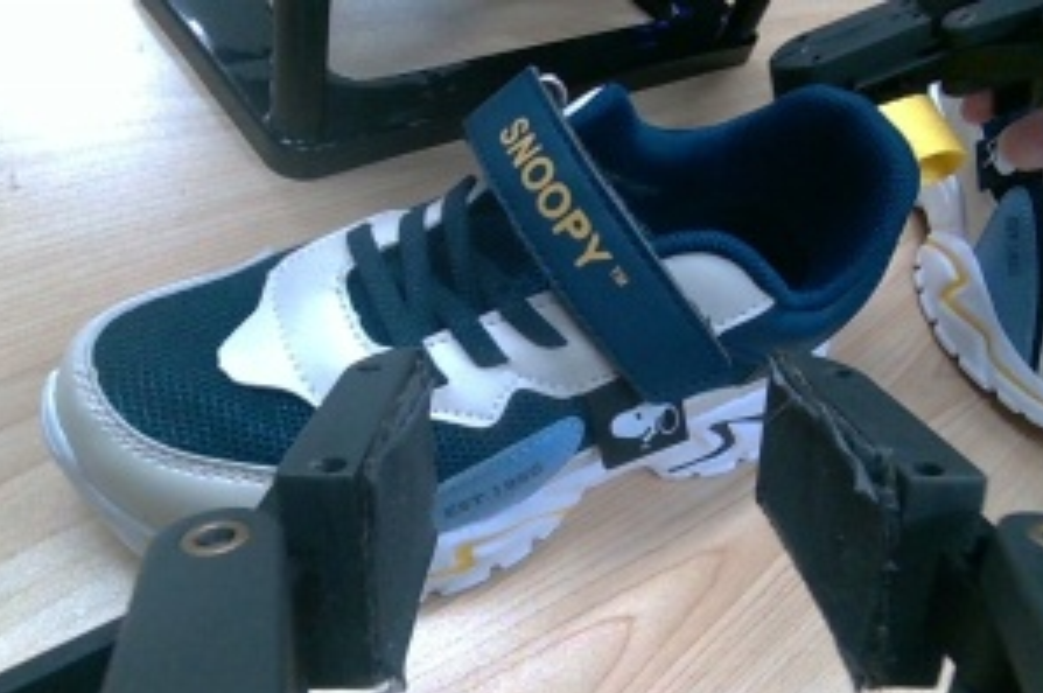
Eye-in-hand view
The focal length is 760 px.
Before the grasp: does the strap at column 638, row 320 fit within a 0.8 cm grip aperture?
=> No.
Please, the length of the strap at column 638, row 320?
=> About 7.7 cm.
